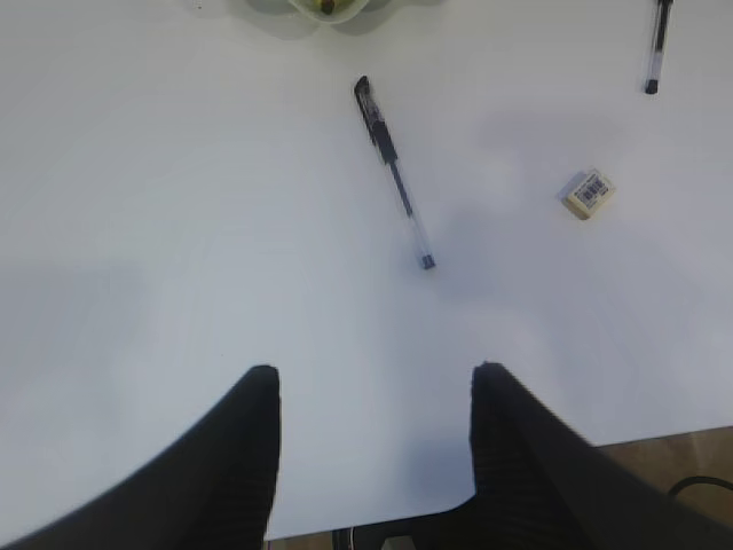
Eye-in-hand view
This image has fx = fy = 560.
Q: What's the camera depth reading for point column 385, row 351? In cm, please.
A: roughly 38.4cm
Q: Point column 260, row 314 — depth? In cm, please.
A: roughly 38.2cm
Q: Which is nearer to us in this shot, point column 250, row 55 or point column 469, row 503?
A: point column 469, row 503
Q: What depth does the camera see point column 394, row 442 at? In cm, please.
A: roughly 37.2cm
